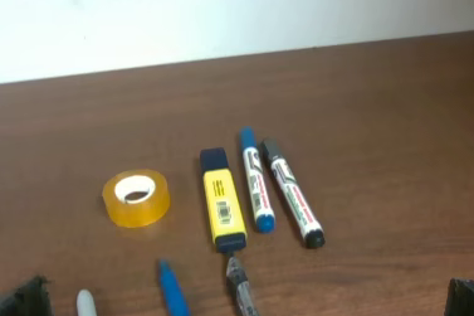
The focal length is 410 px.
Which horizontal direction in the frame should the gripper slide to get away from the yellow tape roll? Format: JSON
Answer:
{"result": "right"}
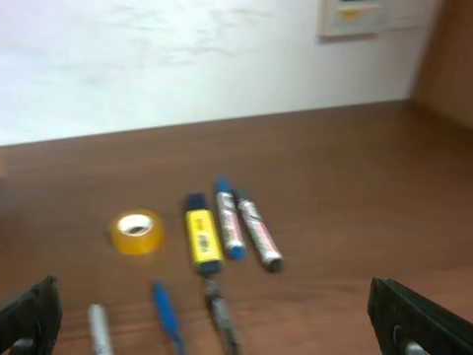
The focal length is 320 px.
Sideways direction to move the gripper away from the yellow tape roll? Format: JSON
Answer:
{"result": "right"}
